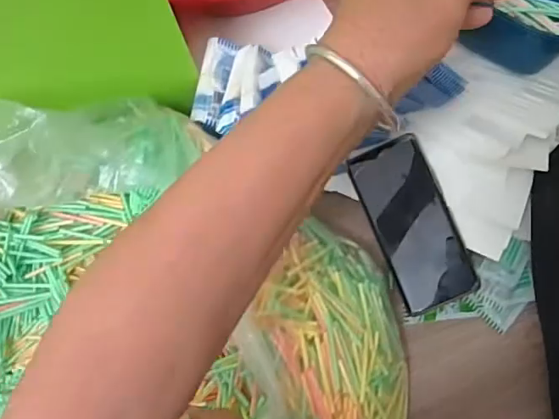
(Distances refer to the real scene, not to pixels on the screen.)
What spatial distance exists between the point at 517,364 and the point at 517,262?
0.328ft

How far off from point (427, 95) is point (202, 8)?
0.318 meters

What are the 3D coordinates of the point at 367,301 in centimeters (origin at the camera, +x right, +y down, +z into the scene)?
(7.7, 8.0, 44.9)

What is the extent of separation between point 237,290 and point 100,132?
29.8 cm

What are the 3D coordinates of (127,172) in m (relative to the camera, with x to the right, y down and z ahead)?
(-0.132, -0.034, 0.443)

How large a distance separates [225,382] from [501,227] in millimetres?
292

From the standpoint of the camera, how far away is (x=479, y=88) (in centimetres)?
47.0

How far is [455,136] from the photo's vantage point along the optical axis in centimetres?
47.4

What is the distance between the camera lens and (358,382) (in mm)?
403

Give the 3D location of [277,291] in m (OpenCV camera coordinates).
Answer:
(-0.002, 0.068, 0.432)

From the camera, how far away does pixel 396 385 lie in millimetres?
433

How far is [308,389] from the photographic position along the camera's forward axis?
0.394m

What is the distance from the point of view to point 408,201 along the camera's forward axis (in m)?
0.724

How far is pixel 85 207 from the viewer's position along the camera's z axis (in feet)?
1.568

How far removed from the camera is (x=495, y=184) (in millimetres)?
465

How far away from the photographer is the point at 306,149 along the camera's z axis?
0.238 m
